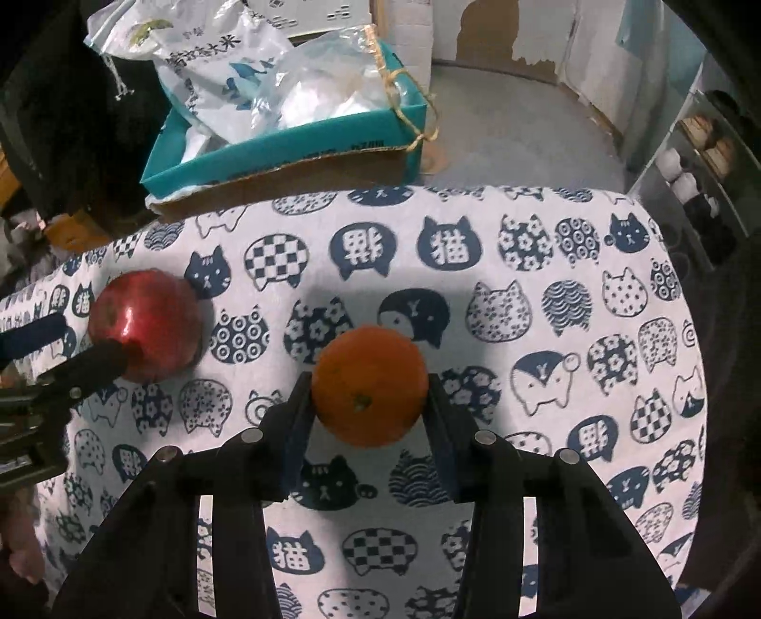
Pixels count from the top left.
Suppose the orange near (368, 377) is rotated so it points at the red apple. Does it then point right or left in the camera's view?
Left

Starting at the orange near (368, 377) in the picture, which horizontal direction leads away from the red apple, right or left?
Right

